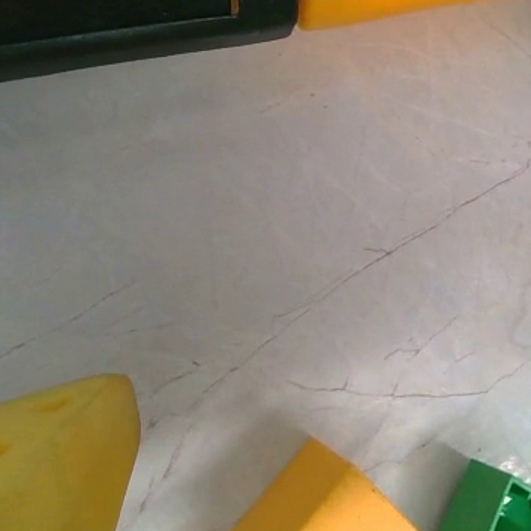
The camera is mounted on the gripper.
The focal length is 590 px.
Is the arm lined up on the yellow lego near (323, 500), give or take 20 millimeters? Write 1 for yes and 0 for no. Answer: 0
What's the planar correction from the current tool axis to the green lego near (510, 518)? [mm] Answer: To center the green lego near (510, 518) on the tool axis, the gripper moves 41 millimeters to the right and 73 millimeters down.
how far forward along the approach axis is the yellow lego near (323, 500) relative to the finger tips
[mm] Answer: To be level with the yellow lego near (323, 500), the gripper must still advance 14 millimeters.
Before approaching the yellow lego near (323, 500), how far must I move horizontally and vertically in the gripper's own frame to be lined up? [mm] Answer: The in-plane displacement from the gripper axis to the yellow lego near (323, 500) amounts to 7 millimeters to the left and 41 millimeters down.
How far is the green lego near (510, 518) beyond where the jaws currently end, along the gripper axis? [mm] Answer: The forward offset of the green lego near (510, 518) from the gripper's fingertips along the approach axis is 32 millimeters.
